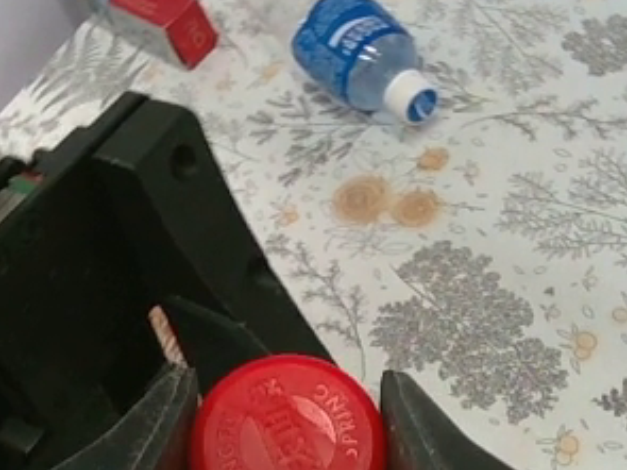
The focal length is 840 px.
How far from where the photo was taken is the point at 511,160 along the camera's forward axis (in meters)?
0.541

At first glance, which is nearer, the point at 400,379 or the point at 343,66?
the point at 400,379

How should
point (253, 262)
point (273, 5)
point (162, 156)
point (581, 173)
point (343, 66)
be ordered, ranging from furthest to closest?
point (273, 5)
point (343, 66)
point (581, 173)
point (253, 262)
point (162, 156)

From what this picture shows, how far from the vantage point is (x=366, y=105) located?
57.6cm

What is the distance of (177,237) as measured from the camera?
0.564 feet

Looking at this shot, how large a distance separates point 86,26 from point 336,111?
30.4 cm

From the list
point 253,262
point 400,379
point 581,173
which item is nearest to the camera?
point 400,379

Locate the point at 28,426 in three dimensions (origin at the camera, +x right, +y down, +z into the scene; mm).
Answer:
(-62, 42, 179)

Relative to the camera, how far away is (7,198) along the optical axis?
0.531 ft

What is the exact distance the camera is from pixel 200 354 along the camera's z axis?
0.640 feet

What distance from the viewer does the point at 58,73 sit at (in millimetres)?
764

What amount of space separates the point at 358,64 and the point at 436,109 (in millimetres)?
66

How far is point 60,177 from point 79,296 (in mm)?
28

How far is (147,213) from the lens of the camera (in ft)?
0.560

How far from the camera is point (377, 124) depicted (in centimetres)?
59.5

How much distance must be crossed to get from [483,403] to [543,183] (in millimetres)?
147

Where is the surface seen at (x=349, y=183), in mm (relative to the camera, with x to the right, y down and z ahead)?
(24, -34, 577)

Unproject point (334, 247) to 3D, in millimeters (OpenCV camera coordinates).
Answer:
(14, 9, 553)

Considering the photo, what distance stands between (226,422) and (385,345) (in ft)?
1.248

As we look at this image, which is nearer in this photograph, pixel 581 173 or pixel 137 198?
pixel 137 198

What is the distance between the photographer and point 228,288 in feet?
0.596

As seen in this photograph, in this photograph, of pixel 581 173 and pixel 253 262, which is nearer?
pixel 253 262

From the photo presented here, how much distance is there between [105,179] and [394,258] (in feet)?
1.230
